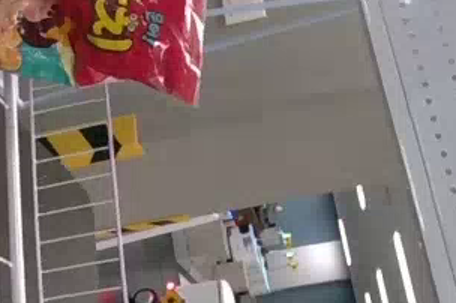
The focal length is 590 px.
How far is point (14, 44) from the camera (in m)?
0.49
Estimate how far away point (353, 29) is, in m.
1.62
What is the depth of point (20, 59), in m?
0.50
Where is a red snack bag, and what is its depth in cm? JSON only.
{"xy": [134, 0], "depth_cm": 48.6}
